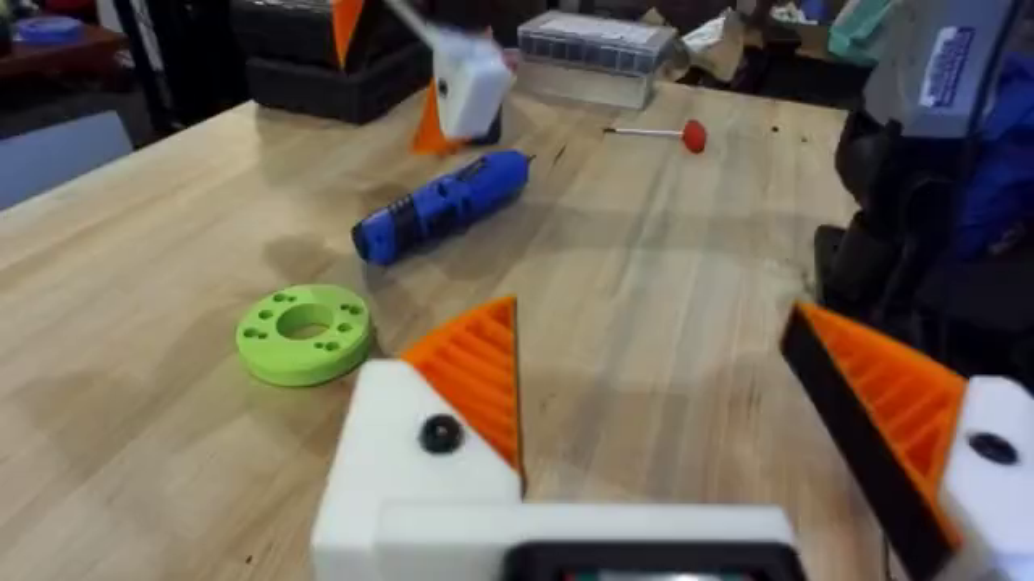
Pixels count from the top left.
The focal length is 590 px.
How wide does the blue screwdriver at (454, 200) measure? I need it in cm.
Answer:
4.8
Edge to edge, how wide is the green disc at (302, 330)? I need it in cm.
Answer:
8.5
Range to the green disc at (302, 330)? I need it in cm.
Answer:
42.0
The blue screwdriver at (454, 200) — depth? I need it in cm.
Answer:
52.0
